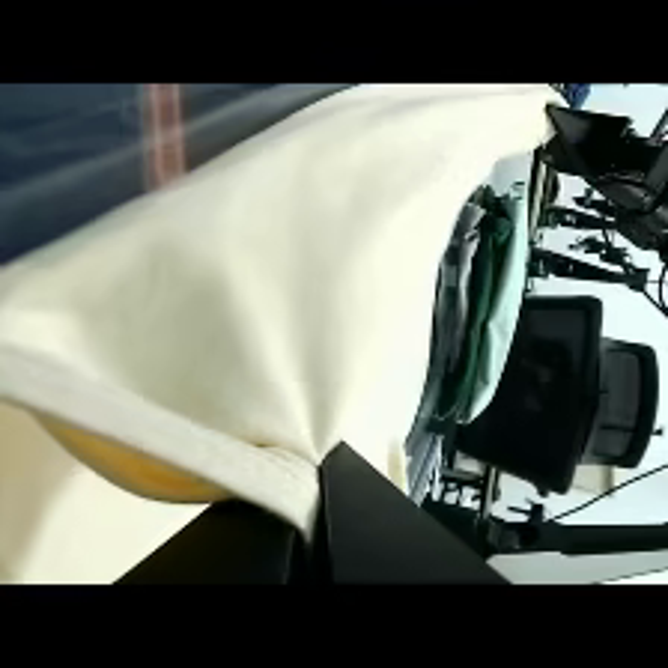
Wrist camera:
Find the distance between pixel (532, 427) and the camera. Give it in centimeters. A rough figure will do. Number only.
178
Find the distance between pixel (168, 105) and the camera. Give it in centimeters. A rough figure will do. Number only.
28
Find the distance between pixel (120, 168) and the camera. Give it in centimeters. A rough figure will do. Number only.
26
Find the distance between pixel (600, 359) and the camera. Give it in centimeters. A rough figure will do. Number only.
176
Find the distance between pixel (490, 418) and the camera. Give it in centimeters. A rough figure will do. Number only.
182
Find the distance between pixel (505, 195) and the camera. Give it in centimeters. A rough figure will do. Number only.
98
